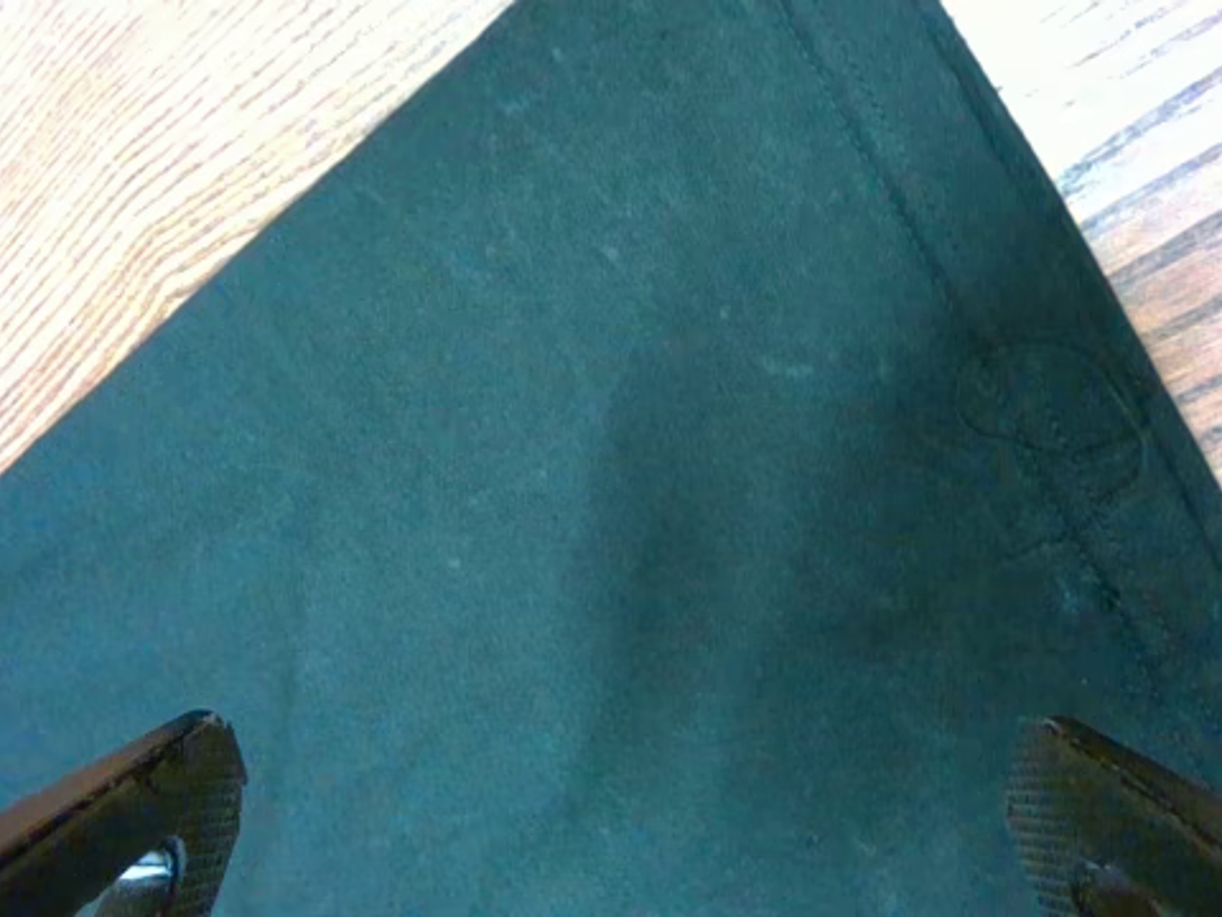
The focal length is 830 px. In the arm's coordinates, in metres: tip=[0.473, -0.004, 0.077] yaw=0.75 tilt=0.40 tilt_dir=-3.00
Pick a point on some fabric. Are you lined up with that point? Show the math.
Fabric: at (635, 487)
Spot straight below the gripper: (756, 546)
Offset right in the picture ≈ -0.027 m
Offset up in the picture ≈ 0.010 m
Picture right, in the arm's axes = (cos(yaw), sin(yaw)) = (cos(0.75), sin(0.75)) = (0.732, 0.682)
Picture up, in the arm's axes = (-sin(yaw), cos(yaw)) = (-0.682, 0.732)
Move = offset right × picture right + offset up × picture up = -0.027 × (0.732, 0.682) + 0.010 × (-0.682, 0.732) = (-0.027, -0.011) m
New position = tip + move = (0.473, -0.004) + (-0.027, -0.011) = (0.446, -0.015) m
Distance to move = √((-0.027)² + (-0.011)²) = 0.029 m
Lined up (within 0.02 m)? 0.029 ≥ 0.02, so no
